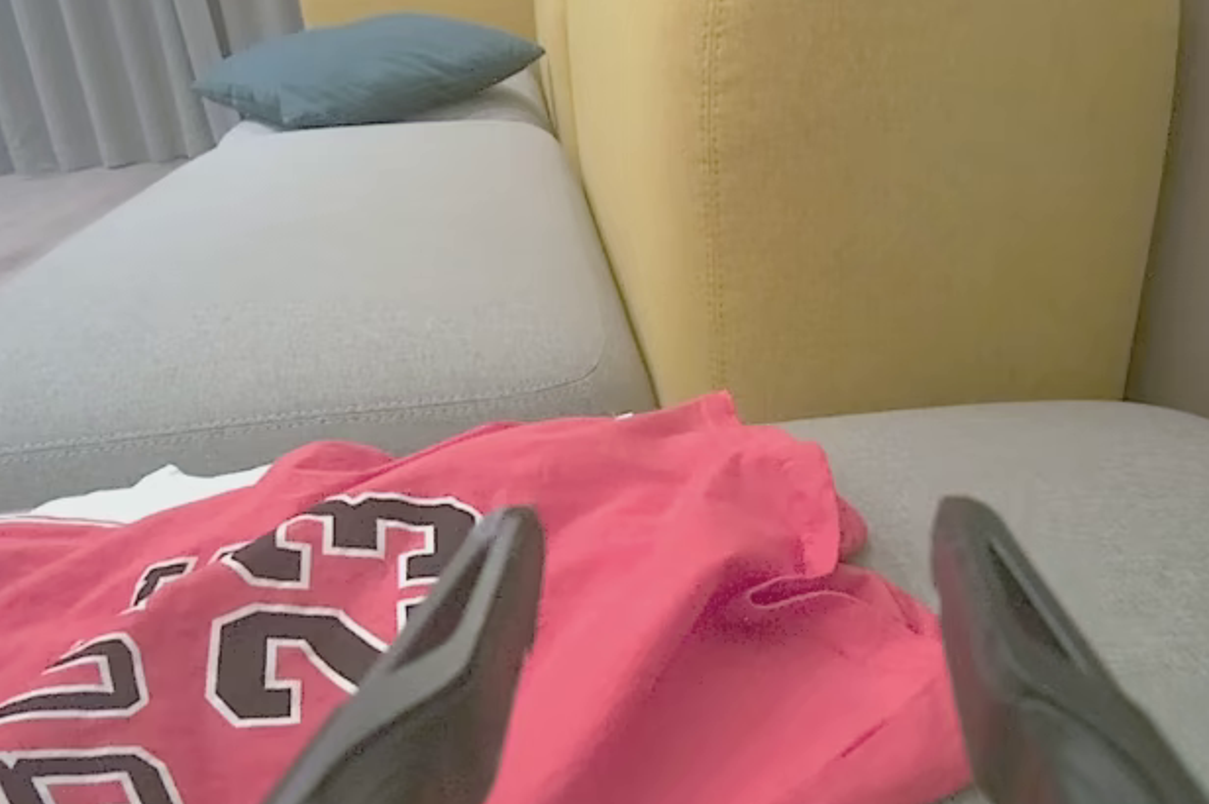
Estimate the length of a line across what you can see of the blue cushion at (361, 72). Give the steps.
Real span ≈ 54.6 cm
Edges: (215, 100), (530, 41)
Apparent span = √((530 − 215)² + (100 − 41)²) = 320 px
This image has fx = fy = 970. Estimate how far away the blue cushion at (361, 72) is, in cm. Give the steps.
Distance from the camera = focal length × real span ÷ apparent span = 970 × 54.6 ÷ 320 = 165.5 cm
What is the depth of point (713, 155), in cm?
54.2
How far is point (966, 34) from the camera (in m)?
0.52
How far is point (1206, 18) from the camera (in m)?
0.57
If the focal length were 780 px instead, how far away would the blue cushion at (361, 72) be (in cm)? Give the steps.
Distance from the camera = focal length × real span ÷ apparent span = 780 × 54.6 ÷ 320 = 133.1 cm
